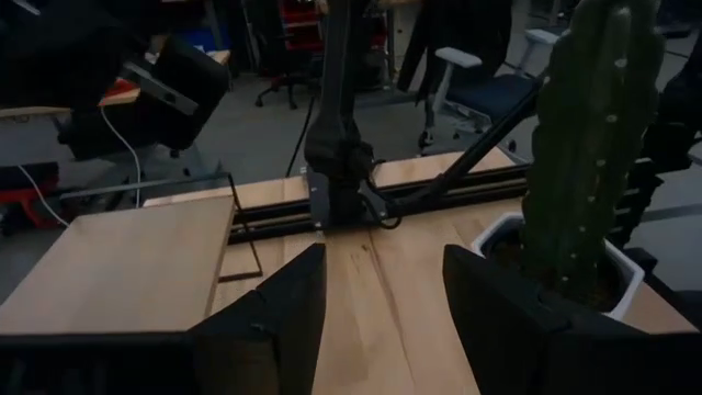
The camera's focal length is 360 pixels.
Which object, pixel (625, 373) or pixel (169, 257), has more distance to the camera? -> Pixel (169, 257).
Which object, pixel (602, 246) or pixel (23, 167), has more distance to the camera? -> Pixel (23, 167).
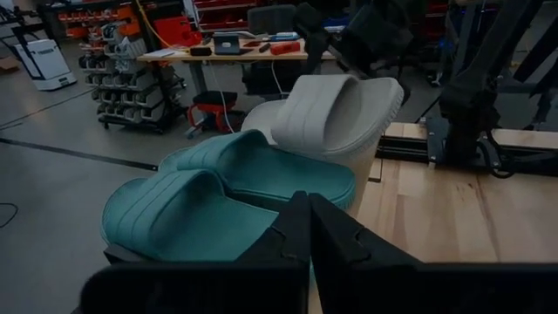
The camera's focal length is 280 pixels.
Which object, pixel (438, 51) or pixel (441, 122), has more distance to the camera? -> Pixel (438, 51).
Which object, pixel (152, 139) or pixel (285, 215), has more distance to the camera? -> Pixel (152, 139).
